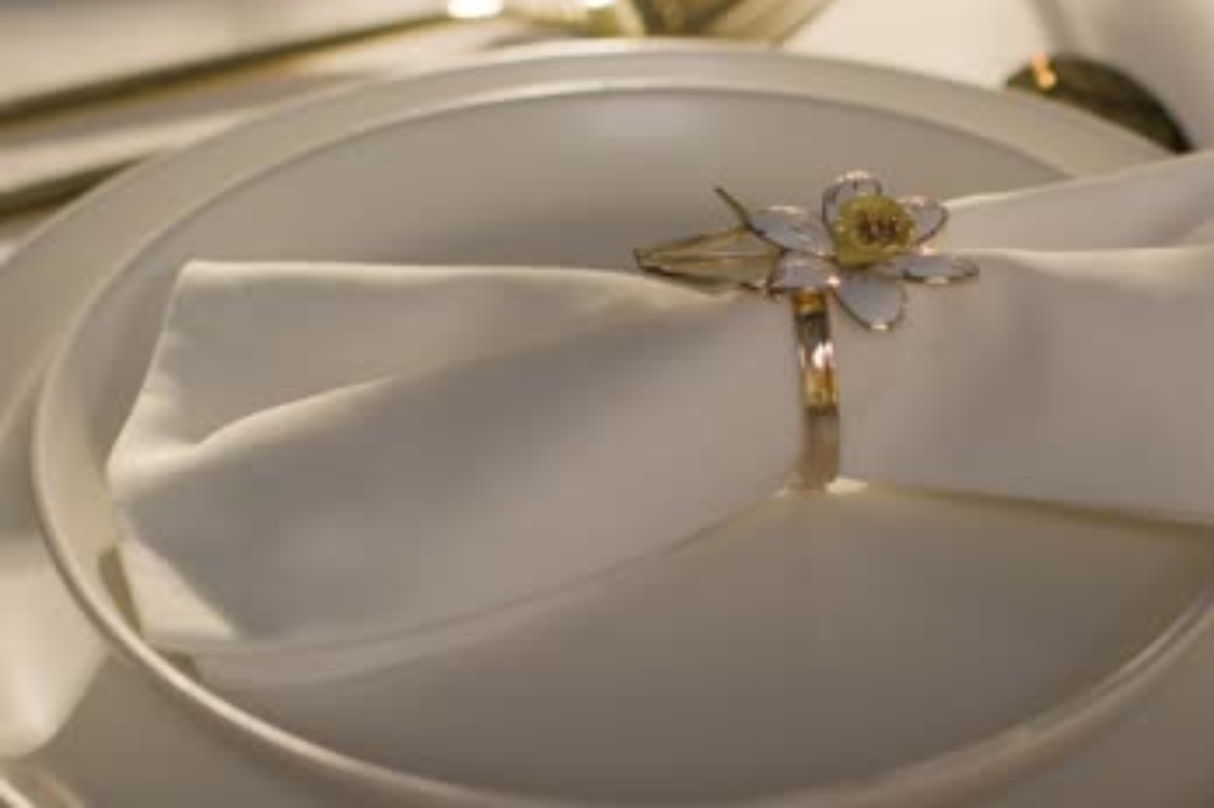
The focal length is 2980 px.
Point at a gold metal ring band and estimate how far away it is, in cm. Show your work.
Pixel: (816, 390)
Opposite edges: (813, 292), (820, 487)
Size in the image = √((820 − 813)² + (487 − 292)²) = 195 px
Actual size ≈ 3.5 cm
Distance = focal length × actual size / size in the image = 2980 × 3.5 / 195 = 53.5 cm
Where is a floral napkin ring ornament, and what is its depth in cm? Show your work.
Pixel: (816, 274)
Opposite edges: (645, 271), (946, 222)
Size in the image = √((946 − 645)² + (271 − 222)²) = 305 px
Actual size ≈ 5.5 cm
Distance = focal length × actual size / size in the image = 2980 × 5.5 / 305 = 53.7 cm
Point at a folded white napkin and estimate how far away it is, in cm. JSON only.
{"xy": [697, 404], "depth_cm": 52.9}
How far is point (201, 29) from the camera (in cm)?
75.1
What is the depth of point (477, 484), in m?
0.518
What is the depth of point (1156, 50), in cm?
75.6
